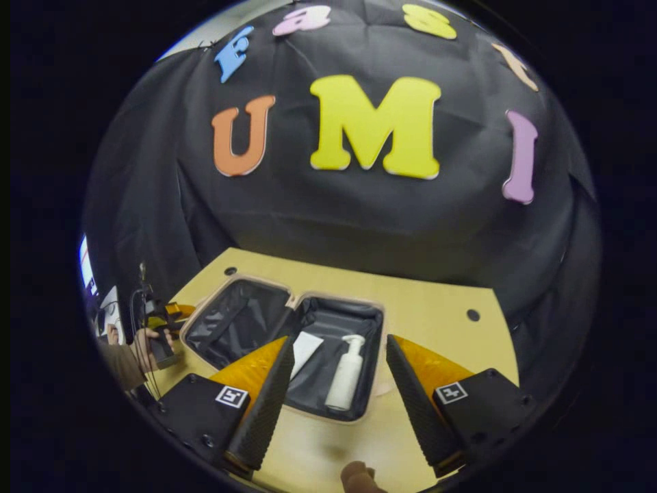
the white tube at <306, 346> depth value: 45 cm
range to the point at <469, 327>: 49 cm
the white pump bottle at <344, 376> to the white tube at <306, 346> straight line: 13 cm
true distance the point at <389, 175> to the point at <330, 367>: 57 cm
